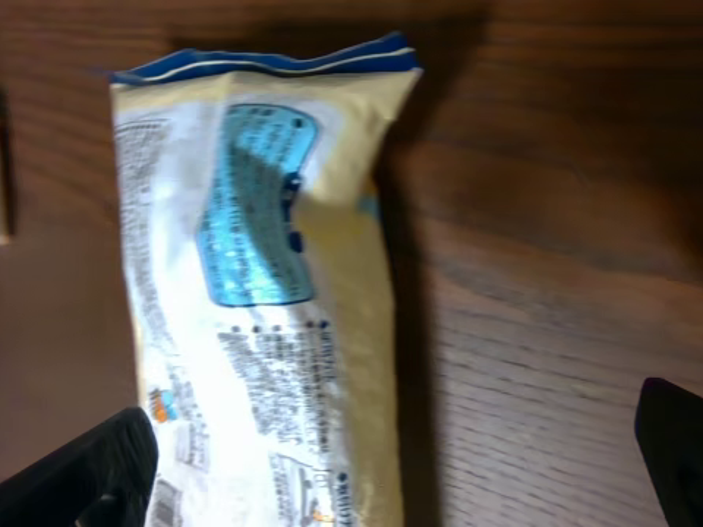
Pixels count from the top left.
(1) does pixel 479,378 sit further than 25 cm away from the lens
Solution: no
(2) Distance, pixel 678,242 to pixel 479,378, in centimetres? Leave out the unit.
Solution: 7.2
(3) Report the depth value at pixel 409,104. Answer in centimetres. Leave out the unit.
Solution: 16.0
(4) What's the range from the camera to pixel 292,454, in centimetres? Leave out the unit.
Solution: 14.4
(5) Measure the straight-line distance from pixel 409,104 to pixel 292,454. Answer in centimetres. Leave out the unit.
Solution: 11.8
